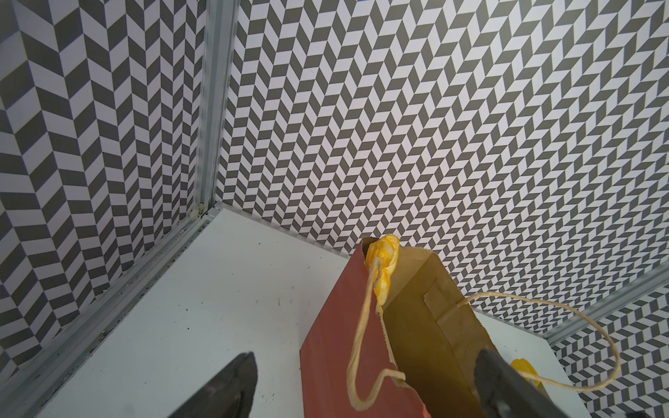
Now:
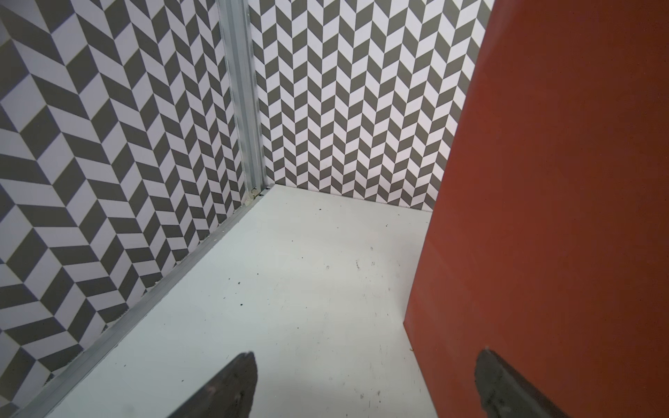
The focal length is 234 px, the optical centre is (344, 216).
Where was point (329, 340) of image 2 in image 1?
hidden
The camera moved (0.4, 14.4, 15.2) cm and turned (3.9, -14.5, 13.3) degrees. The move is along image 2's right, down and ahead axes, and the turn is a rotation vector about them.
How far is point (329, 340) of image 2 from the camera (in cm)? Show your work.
Match in image 1: hidden, so can't triangulate
Depth ≈ 20.9 cm
